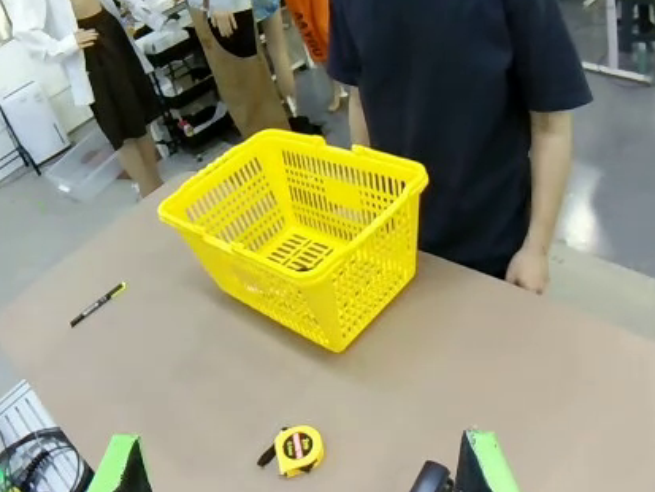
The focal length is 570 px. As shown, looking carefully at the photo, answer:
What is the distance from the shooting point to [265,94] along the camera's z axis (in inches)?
94.27

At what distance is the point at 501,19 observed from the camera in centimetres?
76.9

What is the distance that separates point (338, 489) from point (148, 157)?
7.596 ft

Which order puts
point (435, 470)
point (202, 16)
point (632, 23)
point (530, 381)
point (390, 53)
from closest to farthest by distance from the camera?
point (435, 470) < point (530, 381) < point (390, 53) < point (202, 16) < point (632, 23)

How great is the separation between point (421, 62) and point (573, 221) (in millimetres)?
1662

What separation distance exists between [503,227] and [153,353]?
647mm

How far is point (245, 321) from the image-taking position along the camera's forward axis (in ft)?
2.956

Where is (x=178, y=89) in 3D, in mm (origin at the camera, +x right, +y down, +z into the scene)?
(-884, -942, 3284)

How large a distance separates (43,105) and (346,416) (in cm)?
416.9

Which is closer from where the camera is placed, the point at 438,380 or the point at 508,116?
the point at 438,380

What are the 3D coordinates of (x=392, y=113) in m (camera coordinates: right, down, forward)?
(0.112, -0.225, 0.958)

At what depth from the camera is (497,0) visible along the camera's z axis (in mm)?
753

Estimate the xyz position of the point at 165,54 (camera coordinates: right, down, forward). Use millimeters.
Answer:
(-915, -1103, 3086)

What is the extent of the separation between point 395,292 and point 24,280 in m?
2.665

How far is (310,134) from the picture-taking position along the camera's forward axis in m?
3.180

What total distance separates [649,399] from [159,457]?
651 millimetres

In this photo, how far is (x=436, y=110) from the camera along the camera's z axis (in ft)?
2.924

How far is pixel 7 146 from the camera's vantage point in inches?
159.27

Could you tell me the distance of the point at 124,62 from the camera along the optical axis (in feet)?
7.554

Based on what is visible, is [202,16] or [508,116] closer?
[508,116]

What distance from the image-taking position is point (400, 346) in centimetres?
78.8

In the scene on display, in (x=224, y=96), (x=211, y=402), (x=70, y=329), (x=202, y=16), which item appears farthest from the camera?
(x=224, y=96)

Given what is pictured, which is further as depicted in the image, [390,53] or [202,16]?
[202,16]
